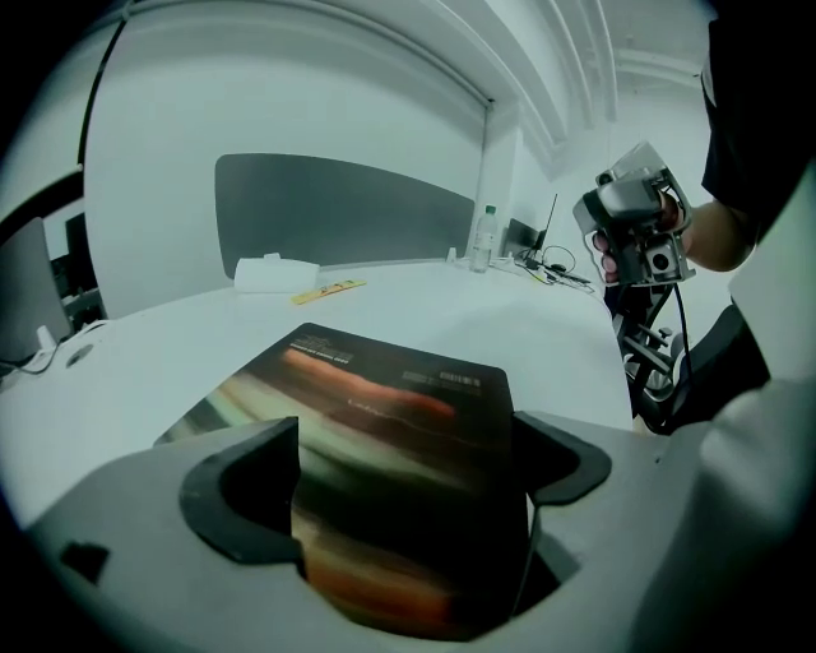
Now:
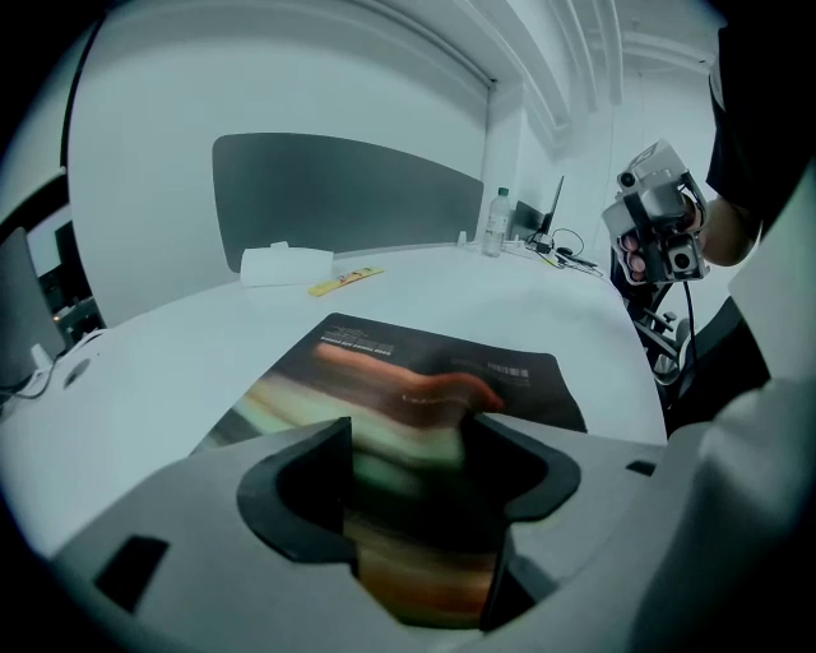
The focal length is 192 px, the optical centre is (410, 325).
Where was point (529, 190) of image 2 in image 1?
[524, 208]
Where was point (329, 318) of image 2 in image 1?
[302, 326]
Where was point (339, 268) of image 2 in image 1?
[324, 279]
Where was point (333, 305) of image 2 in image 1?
[308, 315]
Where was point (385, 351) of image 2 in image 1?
[344, 359]
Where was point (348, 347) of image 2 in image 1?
[312, 354]
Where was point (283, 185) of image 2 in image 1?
[276, 201]
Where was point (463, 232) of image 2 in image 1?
[453, 249]
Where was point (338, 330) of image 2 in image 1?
[307, 338]
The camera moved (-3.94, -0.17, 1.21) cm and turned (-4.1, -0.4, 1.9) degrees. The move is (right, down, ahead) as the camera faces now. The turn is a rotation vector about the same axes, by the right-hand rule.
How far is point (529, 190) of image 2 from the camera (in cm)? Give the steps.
Match in image 1: (524, 208)
Lens distortion: too large to triangulate
Depth by eye ≈ 104.5 cm
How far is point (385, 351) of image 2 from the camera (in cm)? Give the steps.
Match in image 1: (344, 359)
Lens distortion: small
With the camera's turn undone = (344, 359) rotated by (4.1, 0.4, -1.9) degrees = (347, 347)
Parallax in x = 347 − 385 = -38 px
Pixels from centre = 347 − 410 = -63 px
Depth = (focal length × move right − pixels from centre × move ahead) ÷ parallax = (192 × (-3.94) − (-63) × 1.21) ÷ (-38) = (-756.48 − (-76.23)) ÷ (-38) = -680.25 ÷ (-38) = 17.9 cm
